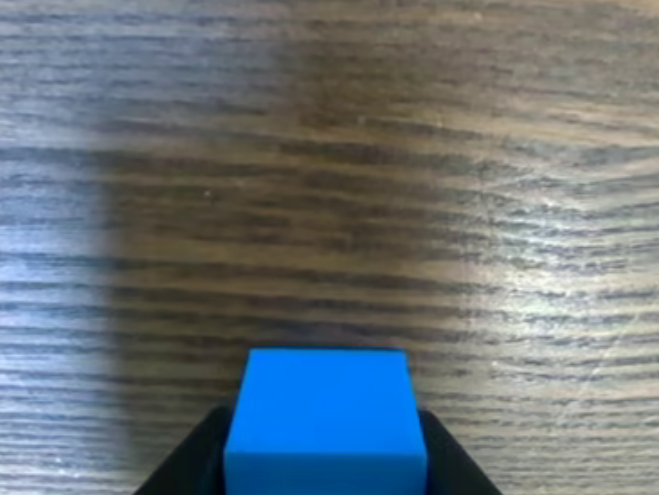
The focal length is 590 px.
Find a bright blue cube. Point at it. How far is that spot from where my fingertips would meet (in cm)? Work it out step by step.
Where the fingertips would meet: at (314, 443), depth: about 9.9 cm
Bright blue cube: at (324, 454), depth: about 7.2 cm
Forward = object depth - fingertip depth = 7.2 - 9.9 = -2.7 cm
Right of the fingertips: about 0.1 cm
Down from the fingertips: about -0.7 cm
Distance = sqrt(forward^2 + right^2 + down^2) = sqrt((-2.7)^2 + 0.1^2 + (-0.7)^2) = 2.8 cm
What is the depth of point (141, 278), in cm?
9.3
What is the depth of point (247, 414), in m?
0.08
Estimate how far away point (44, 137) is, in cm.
8.6
